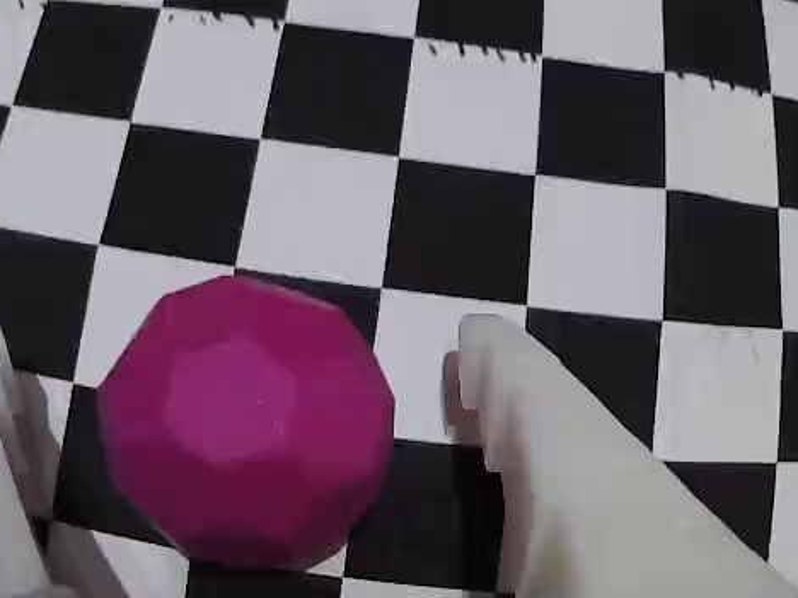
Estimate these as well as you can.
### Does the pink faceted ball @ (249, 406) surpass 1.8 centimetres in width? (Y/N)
Y

